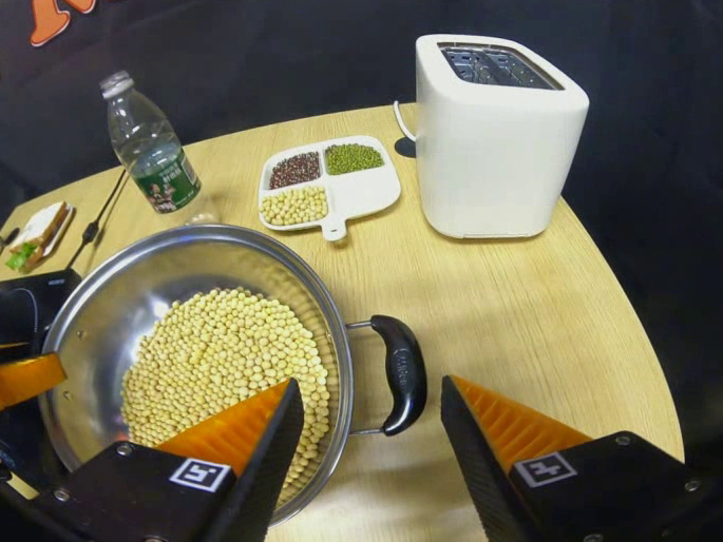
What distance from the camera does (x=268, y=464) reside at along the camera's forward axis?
90 millimetres

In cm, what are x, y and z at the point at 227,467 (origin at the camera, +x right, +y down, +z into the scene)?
(-3.6, 6.3, 7.2)

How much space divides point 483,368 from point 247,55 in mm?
599

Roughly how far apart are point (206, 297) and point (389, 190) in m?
0.215

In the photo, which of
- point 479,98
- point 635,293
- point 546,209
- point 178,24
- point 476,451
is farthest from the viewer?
point 635,293

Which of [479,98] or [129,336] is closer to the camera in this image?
[479,98]

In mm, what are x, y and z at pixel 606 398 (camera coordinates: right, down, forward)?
(186, 118, 192)

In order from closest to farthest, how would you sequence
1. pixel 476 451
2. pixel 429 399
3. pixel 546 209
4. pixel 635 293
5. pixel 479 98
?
pixel 476 451 < pixel 479 98 < pixel 429 399 < pixel 546 209 < pixel 635 293

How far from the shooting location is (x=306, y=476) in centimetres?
17.0

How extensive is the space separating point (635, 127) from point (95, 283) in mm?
855

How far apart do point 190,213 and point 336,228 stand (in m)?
0.158

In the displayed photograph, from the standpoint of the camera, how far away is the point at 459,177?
24.1cm

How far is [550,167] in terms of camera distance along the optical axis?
218 millimetres

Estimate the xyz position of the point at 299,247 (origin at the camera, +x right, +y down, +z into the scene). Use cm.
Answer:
(-6.1, -2.6, 32.5)

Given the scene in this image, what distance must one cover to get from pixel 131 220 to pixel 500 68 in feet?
1.652

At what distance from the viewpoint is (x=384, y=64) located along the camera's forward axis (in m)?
0.480

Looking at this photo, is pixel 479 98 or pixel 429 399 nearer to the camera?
pixel 479 98

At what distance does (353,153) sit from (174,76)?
1.297ft

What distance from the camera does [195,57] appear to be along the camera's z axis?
1.354ft

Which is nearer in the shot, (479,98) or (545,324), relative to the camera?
(479,98)

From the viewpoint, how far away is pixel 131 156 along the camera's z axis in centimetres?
23.7

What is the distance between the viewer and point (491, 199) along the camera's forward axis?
0.252m

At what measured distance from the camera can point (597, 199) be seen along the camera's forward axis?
61.3 cm
